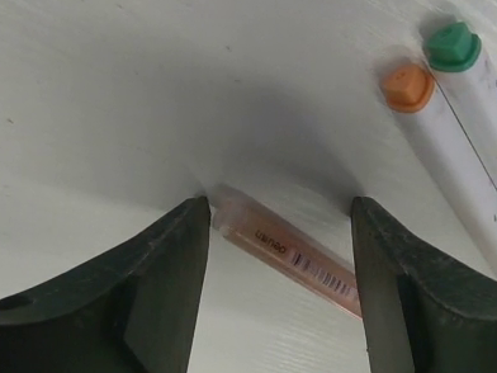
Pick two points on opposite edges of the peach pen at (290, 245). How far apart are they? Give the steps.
Real size ≈ 1.4 cm
Opposite edges: (276, 267), (300, 230)
Apparent size = √((300 − 276)² + (267 − 230)²) = 44 px
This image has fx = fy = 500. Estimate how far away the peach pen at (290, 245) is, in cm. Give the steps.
Distance from the camera = focal length × real size ÷ apparent size = 500 × 1.4 ÷ 44 = 15.9 cm
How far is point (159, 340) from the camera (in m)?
0.10
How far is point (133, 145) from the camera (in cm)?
13.6
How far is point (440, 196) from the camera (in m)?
0.15
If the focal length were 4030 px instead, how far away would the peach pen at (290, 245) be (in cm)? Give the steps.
Distance from the camera = focal length × real size ÷ apparent size = 4030 × 1.4 ÷ 44 = 128.2 cm
